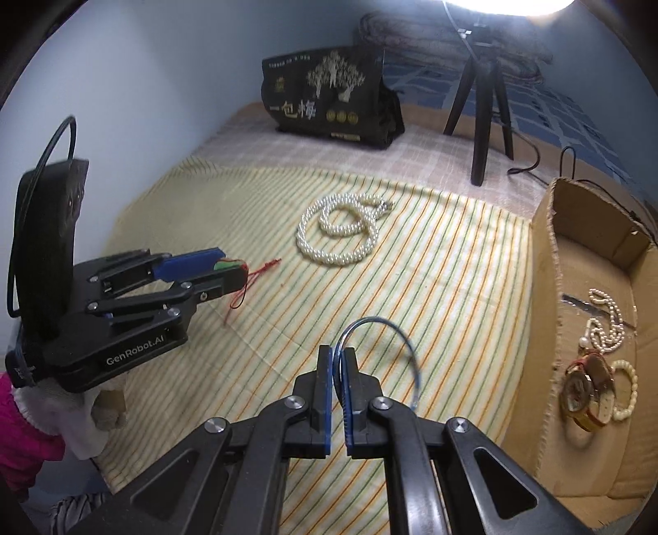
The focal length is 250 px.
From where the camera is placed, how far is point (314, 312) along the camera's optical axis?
0.642 feet

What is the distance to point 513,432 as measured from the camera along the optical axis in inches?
4.21

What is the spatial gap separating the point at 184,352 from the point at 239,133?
45.4cm

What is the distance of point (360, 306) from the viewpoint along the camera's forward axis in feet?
0.625

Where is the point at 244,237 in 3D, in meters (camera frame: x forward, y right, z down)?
(0.258, -0.094, -0.053)

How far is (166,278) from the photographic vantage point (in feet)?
0.528

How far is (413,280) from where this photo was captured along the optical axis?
19.4 cm

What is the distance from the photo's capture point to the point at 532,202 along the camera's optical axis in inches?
8.40

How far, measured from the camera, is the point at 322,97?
0.285m

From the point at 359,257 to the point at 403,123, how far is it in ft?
0.823

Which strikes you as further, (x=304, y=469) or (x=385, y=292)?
(x=385, y=292)

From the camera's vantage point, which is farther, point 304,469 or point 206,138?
point 206,138

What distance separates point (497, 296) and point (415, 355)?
84mm

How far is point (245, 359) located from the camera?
7.36 inches

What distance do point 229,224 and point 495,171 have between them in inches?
13.33

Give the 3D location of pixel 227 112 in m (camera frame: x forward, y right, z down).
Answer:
(0.472, -0.254, -0.424)

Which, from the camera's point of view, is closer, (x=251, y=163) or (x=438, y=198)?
(x=438, y=198)

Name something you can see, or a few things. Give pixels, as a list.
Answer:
- coiled white pearl necklace (339,234)
